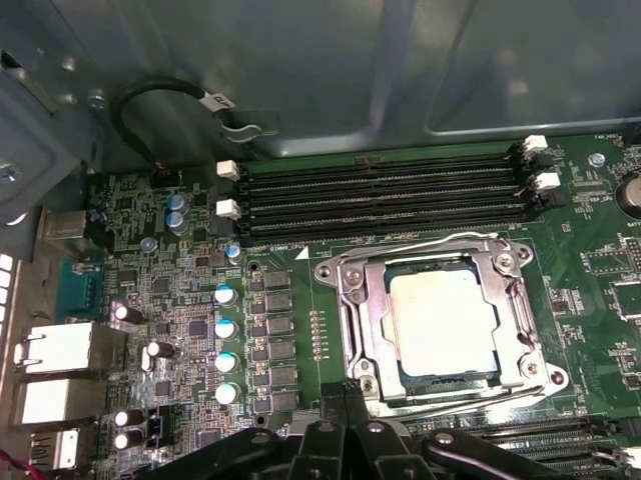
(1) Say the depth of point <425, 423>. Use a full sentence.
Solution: Point <425, 423> sits 6.3 inches from the camera.
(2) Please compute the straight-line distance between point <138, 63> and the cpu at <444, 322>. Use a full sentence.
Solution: The straight-line distance between point <138, 63> and the cpu at <444, 322> is 6.1 inches.
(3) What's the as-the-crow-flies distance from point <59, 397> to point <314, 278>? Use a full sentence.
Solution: The estimated distance from point <314, 278> to point <59, 397> is 4.2 inches.
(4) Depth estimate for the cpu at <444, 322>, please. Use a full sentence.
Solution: By my estimate, the cpu at <444, 322> is 6.6 inches from the camera.
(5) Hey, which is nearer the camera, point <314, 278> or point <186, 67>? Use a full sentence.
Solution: Weighing point <314, 278> against point <186, 67> for camera distance, the nearer is point <186, 67>.
